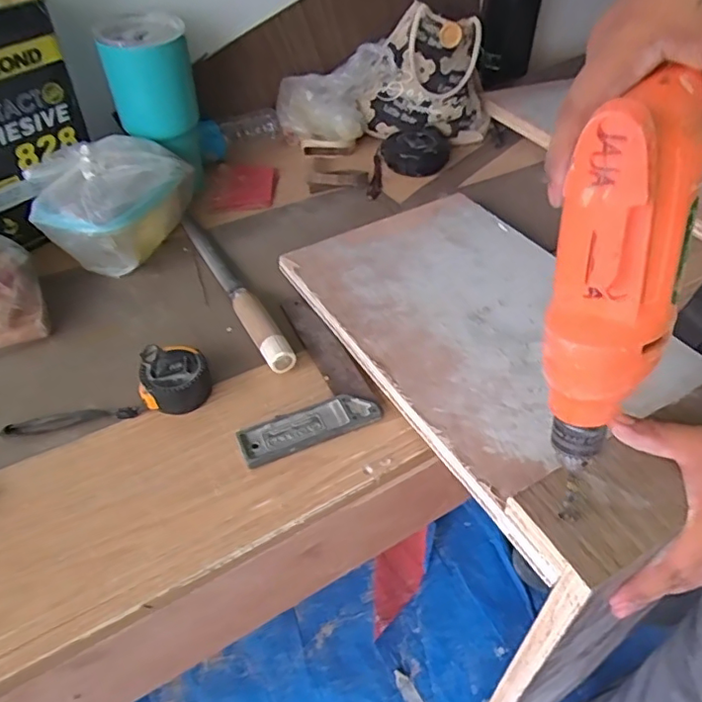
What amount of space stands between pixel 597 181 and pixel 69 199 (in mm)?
533

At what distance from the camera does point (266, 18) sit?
77.3cm

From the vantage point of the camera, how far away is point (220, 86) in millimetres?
825

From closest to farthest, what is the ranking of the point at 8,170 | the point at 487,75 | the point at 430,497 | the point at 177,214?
the point at 430,497 < the point at 8,170 < the point at 177,214 < the point at 487,75

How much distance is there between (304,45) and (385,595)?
3.000 ft

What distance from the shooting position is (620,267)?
0.256 metres

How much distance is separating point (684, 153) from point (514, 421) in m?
0.254

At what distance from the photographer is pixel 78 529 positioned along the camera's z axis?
1.408 ft

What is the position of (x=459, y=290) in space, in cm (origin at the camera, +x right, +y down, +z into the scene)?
(11.0, -6.2, 57.0)

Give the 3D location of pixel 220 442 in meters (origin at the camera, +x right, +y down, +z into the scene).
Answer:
(-0.112, 0.079, 0.482)

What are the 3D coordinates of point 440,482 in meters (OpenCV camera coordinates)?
(0.086, 0.126, 0.538)

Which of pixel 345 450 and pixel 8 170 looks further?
pixel 8 170

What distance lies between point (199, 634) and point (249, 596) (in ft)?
0.162

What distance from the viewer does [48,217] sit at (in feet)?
1.947

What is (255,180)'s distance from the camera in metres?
0.793

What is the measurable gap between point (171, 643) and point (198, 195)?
0.542m

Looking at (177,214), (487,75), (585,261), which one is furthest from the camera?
(487,75)

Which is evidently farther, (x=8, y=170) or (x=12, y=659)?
(x=8, y=170)

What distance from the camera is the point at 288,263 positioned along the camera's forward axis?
0.619 m

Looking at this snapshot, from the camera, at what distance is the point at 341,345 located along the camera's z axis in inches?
21.93

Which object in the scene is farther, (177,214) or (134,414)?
(177,214)

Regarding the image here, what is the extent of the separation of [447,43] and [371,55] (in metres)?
0.100

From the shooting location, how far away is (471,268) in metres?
0.596
